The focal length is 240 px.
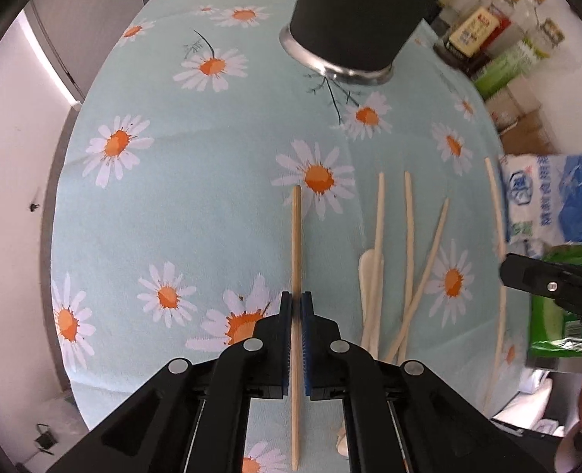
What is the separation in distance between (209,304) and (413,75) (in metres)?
0.295

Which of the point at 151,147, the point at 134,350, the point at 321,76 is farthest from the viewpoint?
the point at 321,76

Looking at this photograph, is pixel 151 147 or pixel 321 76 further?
pixel 321 76

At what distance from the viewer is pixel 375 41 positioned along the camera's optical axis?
135 mm

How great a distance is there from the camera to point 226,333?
12.4 centimetres

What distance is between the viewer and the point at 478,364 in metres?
0.150

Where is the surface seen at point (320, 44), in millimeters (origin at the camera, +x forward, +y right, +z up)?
(150, 23, 159)

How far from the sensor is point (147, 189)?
0.130 meters

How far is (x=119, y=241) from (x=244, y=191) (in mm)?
86

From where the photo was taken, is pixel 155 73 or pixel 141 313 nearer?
pixel 141 313

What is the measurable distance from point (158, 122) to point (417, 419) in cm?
20.7

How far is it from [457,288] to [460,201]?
7.8cm

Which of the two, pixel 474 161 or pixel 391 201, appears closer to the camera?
pixel 391 201

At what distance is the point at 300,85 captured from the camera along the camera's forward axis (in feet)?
0.537

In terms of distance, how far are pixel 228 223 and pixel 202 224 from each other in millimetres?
15

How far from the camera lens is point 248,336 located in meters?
0.126

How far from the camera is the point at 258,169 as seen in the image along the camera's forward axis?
0.474ft

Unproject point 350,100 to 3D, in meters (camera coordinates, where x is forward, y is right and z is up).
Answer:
(0.169, 0.048, 0.112)

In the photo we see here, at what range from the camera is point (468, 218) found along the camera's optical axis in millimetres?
171

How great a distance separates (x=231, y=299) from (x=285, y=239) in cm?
4.7

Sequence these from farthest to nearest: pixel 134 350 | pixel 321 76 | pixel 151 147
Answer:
pixel 321 76, pixel 151 147, pixel 134 350

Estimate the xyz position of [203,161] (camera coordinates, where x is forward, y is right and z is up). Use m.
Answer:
(0.139, -0.055, 0.047)

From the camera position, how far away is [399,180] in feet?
0.532
